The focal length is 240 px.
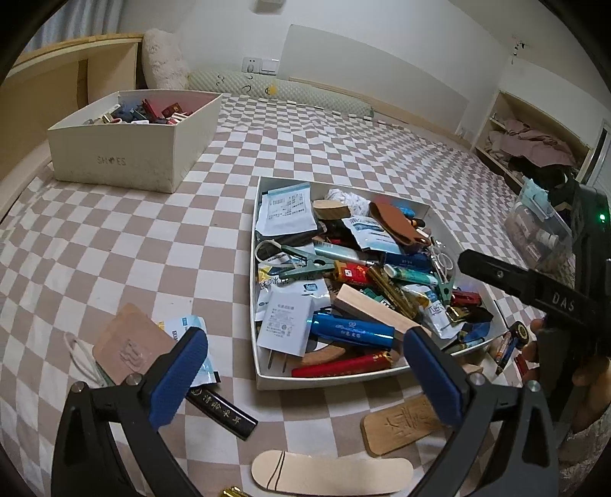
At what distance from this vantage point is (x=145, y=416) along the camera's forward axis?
0.047m

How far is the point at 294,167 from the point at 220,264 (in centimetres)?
29.1

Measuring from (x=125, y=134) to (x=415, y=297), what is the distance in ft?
1.432

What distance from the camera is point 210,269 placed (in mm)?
243

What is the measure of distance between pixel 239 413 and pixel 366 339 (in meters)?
0.116

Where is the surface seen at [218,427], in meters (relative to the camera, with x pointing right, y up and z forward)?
(-0.065, -0.127, 0.138)

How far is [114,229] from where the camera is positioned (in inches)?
9.13

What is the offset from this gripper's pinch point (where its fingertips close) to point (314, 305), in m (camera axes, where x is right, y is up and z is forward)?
(0.010, -0.003, 0.068)

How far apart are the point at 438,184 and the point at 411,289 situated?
55.0 cm

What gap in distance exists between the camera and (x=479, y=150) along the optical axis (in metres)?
1.187

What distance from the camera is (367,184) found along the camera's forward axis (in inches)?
18.53

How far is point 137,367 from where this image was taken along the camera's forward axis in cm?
13.0

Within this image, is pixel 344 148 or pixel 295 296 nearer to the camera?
pixel 295 296

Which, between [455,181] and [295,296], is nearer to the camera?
[295,296]

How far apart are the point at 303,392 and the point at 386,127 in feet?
3.693

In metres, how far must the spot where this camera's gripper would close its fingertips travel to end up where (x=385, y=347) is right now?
0.082

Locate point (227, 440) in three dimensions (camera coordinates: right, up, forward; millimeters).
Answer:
(-57, -135, 132)

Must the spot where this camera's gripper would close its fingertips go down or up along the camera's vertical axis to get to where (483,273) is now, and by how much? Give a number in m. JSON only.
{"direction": "up", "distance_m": 0.027}

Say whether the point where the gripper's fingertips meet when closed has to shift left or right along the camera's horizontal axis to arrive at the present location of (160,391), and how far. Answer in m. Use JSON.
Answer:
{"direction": "left", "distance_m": 0.051}

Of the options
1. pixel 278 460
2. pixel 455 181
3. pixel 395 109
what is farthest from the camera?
pixel 395 109

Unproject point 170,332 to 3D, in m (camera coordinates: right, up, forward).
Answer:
(-0.113, -0.060, 0.170)

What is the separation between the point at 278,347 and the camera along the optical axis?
16.3 centimetres

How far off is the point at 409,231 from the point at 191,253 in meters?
0.271

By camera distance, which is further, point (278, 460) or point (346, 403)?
point (346, 403)

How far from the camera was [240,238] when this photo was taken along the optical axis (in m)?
0.288

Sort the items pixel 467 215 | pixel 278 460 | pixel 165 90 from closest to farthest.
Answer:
pixel 278 460 → pixel 165 90 → pixel 467 215

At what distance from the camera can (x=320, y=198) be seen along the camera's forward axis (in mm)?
348
